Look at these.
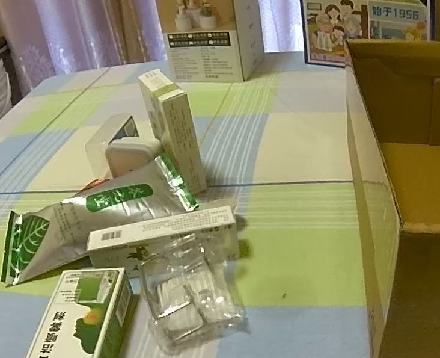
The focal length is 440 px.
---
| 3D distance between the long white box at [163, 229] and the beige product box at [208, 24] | 399 millimeters. |
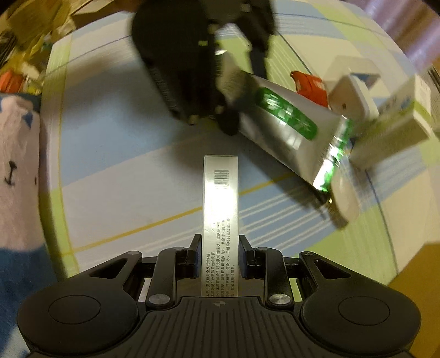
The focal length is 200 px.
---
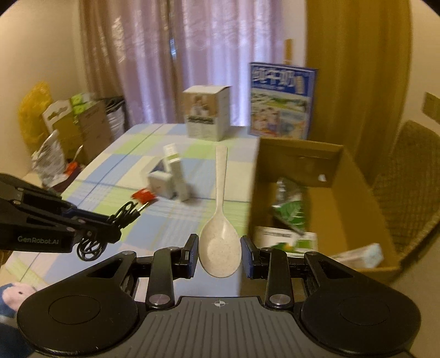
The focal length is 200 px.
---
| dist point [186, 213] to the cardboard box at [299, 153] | 293 millimeters. |
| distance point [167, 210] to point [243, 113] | 1367 millimeters. |
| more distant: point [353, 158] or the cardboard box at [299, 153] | Point [353, 158]. |
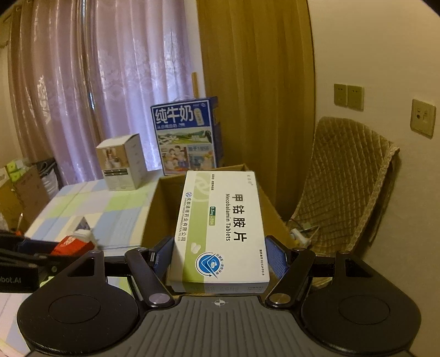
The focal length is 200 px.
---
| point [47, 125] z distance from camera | 1273 millimeters. |
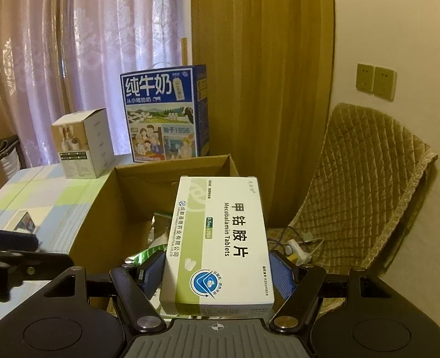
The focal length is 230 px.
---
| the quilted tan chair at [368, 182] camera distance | 545 millimeters. |
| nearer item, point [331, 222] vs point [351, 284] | Point [351, 284]. |
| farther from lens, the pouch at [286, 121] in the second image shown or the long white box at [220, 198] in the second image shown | The pouch. |
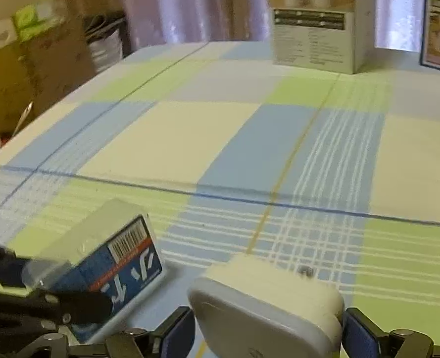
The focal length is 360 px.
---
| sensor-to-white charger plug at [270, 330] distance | 107 millimeters. |
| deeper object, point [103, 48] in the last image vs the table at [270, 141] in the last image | Point [103, 48] in the last image. |
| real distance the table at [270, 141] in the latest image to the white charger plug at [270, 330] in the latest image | 261 millimeters. |
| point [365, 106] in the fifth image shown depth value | 600 millimeters. |
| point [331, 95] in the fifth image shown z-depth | 769 millimeters. |
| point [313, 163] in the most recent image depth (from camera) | 312 millimeters. |
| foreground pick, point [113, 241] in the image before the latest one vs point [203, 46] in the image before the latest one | Point [113, 241] in the image before the latest one. |
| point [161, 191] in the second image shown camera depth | 179 millimeters. |
